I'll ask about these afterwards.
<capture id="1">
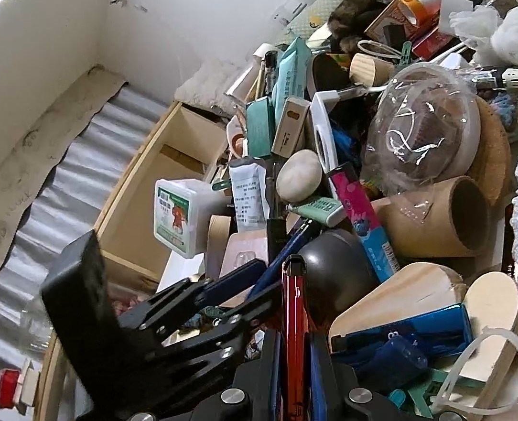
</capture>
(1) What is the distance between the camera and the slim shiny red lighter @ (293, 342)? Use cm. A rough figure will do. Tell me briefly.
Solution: It's 10 cm away.
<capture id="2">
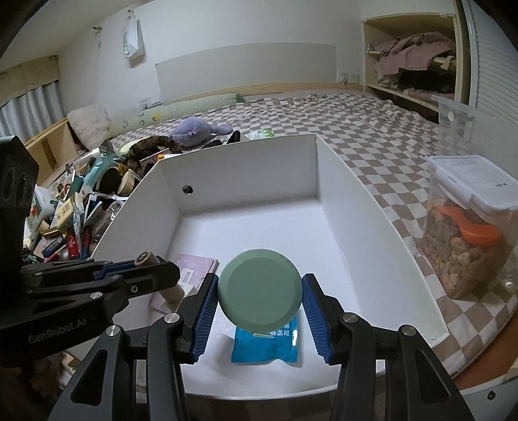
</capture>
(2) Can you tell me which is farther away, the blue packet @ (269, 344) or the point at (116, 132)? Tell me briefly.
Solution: the point at (116, 132)
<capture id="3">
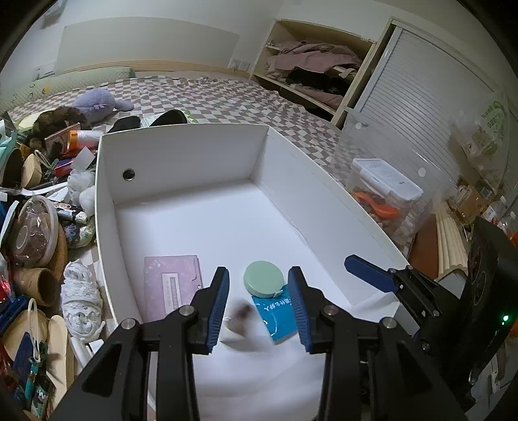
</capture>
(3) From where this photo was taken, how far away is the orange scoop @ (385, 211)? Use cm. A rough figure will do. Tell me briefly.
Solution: It's 31 cm away.
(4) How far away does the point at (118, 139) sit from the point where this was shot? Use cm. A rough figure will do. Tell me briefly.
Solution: Approximately 18 cm.
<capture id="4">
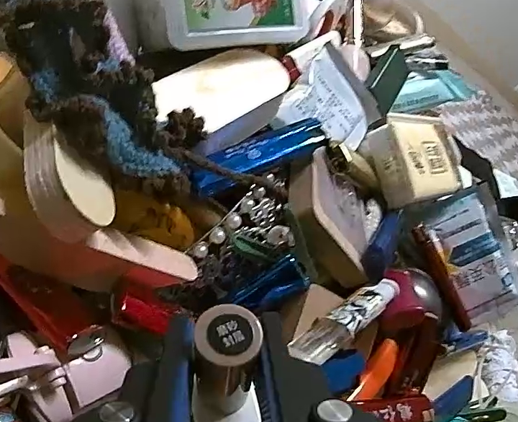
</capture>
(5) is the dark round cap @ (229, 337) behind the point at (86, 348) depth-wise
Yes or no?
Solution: No
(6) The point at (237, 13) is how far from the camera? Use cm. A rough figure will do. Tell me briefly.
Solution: 22 cm or so.
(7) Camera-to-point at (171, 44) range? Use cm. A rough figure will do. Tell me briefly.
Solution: I'd say 21 cm.
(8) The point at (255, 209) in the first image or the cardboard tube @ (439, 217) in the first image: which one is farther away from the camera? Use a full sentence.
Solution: I'd go with the point at (255, 209) in the first image.
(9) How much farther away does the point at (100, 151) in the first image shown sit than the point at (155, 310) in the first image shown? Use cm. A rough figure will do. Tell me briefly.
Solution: Depth difference is 102 cm.
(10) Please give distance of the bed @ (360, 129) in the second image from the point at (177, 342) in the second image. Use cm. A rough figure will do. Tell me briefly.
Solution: approx 77 cm
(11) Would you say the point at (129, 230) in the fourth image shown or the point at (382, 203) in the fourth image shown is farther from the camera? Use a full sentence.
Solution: The farther one is the point at (382, 203) in the fourth image shown.
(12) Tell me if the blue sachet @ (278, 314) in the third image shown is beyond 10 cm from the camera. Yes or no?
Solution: Yes
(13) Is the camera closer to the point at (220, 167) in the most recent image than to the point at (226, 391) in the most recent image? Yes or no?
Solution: No
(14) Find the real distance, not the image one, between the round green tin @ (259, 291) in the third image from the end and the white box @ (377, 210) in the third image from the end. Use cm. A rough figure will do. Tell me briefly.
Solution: They're about 11 cm apart.
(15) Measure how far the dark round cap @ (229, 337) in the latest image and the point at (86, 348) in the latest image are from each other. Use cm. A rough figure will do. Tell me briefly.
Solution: roughly 7 cm
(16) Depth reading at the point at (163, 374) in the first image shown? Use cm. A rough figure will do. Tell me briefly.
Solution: Somewhere near 14 cm.
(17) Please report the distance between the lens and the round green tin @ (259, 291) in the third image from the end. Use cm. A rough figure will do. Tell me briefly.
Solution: Depth: 11 cm.
